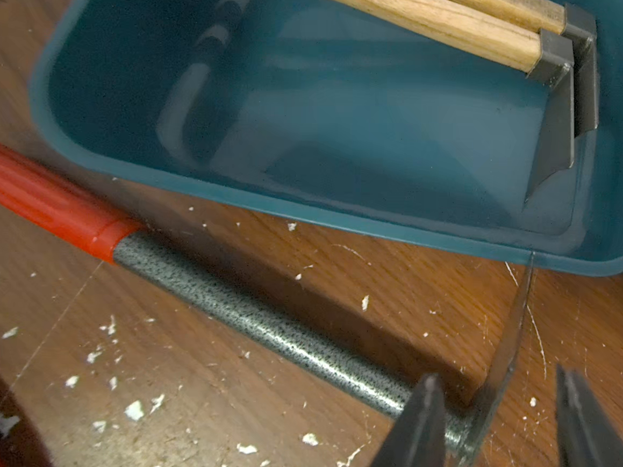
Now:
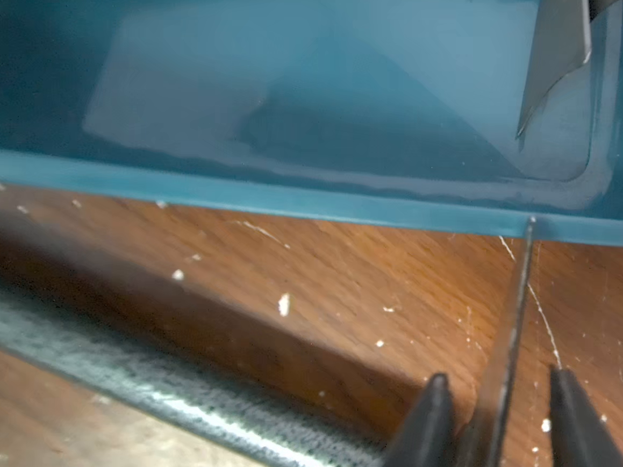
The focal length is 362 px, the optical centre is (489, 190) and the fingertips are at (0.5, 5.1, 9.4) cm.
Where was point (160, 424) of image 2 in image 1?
[287, 365]
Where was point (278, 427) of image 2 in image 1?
[366, 374]
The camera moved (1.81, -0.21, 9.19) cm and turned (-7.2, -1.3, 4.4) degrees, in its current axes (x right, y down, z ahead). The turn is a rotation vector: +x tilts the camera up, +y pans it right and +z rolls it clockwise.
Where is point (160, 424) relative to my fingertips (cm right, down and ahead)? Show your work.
Same point in image 1: (287, 365)
Lens distortion: small
With the camera's turn undone = (287, 365) rotated by (7.2, 1.3, -4.4) degrees = (319, 324)
Parallax in x = 319 - 160 = 159 px
Pixels from centre = 319 - 489 = -170 px
Depth = (focal length * move right - pixels from centre * move ahead) / parallax = (362 * 1.81 - (-170) * 9.19) / 159 = (655.22 - (-1562.3)) / 159 = 2217.52 / 159 = 13.9 cm
Right of the camera ≈ -12.7 cm
Down from the camera ≈ 8.4 cm
Offset = (right, down, depth) - fingertips = (-12.7, 8.4, 13.9) - (0.5, 5.1, 9.4) = (-13.2, 3.3, 4.5) cm
Would the fingertips close on that exact spot? no
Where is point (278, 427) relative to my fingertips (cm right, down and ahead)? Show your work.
Same point in image 1: (366, 374)
Lens distortion: small
With the camera's turn undone = (366, 374) rotated by (7.2, 1.3, -4.4) degrees = (393, 327)
Parallax in x = 393 - 278 = 115 px
Pixels from centre = 393 - 489 = -96 px
Depth = (focal length * move right - pixels from centre * move ahead) / parallax = (362 * 1.81 - (-96) * 9.19) / 115 = (655.22 - (-882.24)) / 115 = 1537.46 / 115 = 13.4 cm
Right of the camera ≈ -7.9 cm
Down from the camera ≈ 8.2 cm
Offset = (right, down, depth) - fingertips = (-7.9, 8.2, 13.4) - (0.5, 5.1, 9.4) = (-8.4, 3.1, 4.0) cm
Would the fingertips close on that exact spot? no
